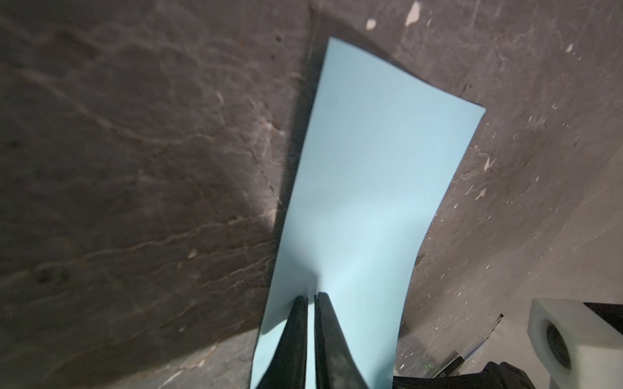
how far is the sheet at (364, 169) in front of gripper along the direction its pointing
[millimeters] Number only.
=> 13
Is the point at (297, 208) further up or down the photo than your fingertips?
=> up
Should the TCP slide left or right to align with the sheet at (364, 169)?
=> right
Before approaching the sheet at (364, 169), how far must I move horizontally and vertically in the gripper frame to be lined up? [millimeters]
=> right 21 and up 56
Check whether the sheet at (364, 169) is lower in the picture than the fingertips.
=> no
